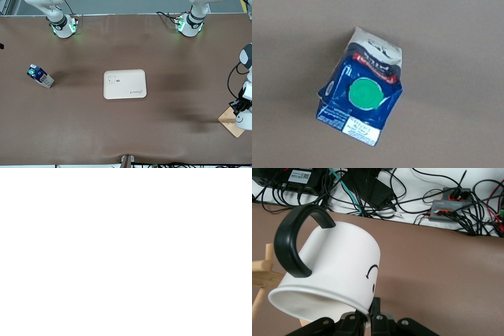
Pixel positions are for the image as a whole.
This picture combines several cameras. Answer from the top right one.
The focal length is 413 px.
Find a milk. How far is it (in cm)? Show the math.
Pixel: (361, 99)
Edge pixels: (333, 71), (394, 101)
Size in the image = sqrt((394 - 333)^2 + (101 - 71)^2) = 68 px
True size: about 7.2 cm
Distance from the camera = focal length * true size / size in the image = 413 * 7.2 / 68 = 43.7 cm
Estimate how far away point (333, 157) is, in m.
0.672
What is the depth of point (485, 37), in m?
0.597
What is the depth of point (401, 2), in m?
0.591
